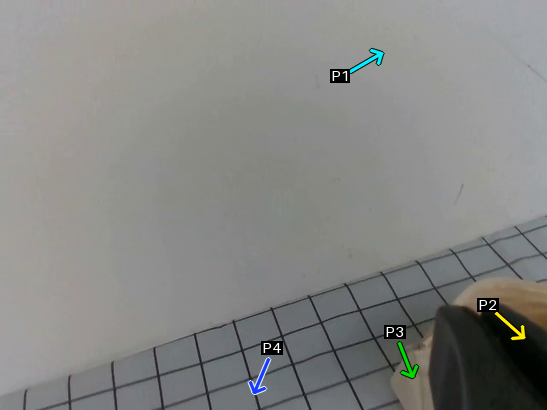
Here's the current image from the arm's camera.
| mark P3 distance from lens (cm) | 47.2 |
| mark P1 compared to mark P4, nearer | mark P1 |
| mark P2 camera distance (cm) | 9.3 |
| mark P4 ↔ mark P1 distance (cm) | 37.5 |
